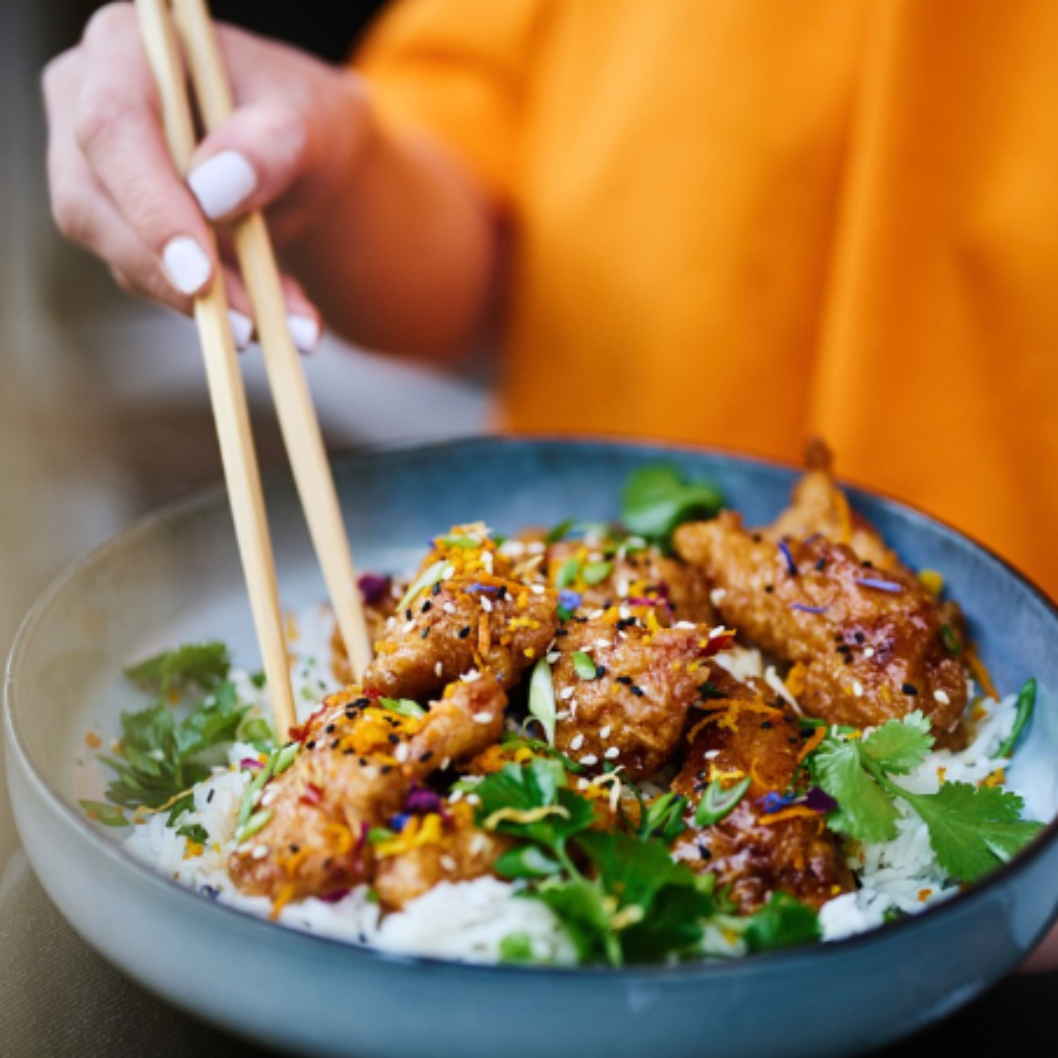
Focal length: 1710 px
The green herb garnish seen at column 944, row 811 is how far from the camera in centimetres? 31.8 cm.
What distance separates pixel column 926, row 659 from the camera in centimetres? Approximately 36.5 cm.
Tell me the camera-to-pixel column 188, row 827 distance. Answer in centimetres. Its depth is about 32.6 cm.
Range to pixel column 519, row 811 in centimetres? Pixel column 519, row 811 sits about 30.0 cm away.
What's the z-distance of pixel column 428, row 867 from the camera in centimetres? Depth: 29.4 cm.
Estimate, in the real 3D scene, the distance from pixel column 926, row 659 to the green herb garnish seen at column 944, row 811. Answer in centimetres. The distance is about 5.4 cm.
